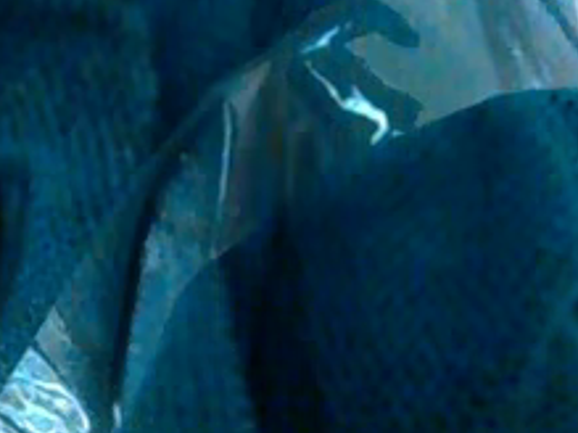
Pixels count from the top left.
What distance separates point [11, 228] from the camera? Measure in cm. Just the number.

10.2

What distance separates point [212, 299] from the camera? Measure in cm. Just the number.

7.9

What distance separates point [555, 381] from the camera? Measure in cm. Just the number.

7.9

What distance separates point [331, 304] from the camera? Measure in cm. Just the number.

8.4

